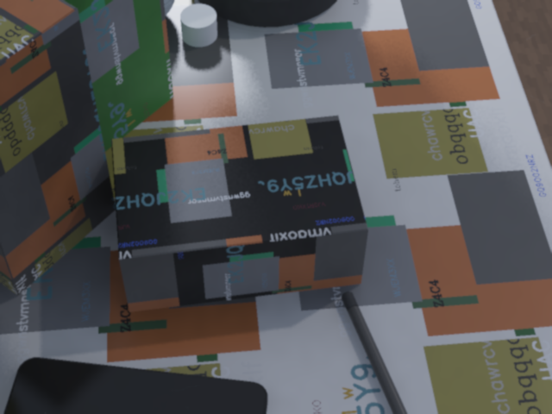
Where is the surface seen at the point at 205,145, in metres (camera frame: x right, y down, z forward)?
(-0.048, -0.042, 0.674)

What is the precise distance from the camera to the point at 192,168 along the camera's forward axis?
2.170ft

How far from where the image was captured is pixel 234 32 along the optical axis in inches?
33.03

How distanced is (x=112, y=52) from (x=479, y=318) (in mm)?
314

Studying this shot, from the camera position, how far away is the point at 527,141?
0.764m

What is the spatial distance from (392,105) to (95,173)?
25.1 cm

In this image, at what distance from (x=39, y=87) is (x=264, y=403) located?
23.6cm

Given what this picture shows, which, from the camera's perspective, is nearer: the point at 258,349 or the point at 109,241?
the point at 258,349

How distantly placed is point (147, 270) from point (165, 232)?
27 mm

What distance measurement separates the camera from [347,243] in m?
0.640

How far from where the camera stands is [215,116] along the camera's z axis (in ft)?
2.553

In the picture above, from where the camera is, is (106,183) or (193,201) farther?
(106,183)

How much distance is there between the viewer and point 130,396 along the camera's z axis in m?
0.617

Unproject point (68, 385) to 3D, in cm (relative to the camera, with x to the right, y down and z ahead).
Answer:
(-13.1, 11.2, 62.1)

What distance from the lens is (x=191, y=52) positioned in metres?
0.823

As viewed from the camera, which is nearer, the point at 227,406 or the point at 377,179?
the point at 227,406

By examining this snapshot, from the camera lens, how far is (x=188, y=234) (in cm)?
62.7

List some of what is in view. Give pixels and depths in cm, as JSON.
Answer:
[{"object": "box", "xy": [236, 213], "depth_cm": 63.8}]
